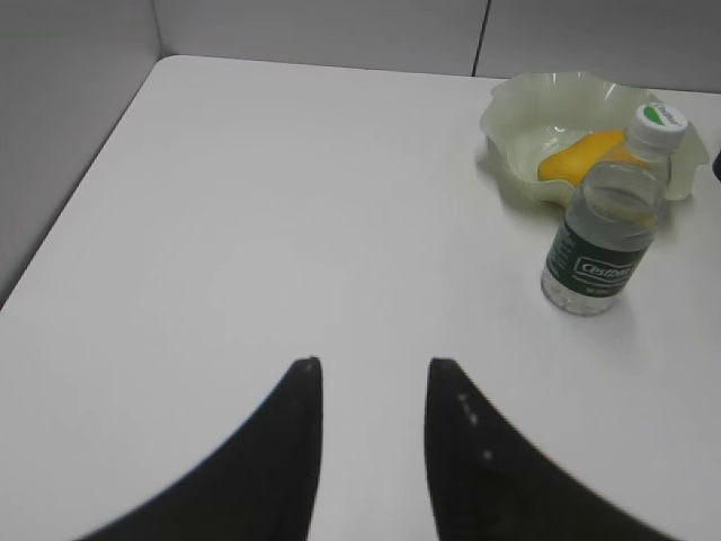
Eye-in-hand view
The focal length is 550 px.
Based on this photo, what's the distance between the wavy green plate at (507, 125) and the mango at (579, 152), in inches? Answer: 3.6
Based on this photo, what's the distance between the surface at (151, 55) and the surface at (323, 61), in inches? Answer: 8.2
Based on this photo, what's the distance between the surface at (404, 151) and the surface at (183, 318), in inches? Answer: 11.5
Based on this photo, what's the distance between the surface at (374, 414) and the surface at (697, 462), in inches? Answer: 8.5
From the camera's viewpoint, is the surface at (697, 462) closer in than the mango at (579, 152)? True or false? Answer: true
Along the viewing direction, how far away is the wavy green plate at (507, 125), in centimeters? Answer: 58.6
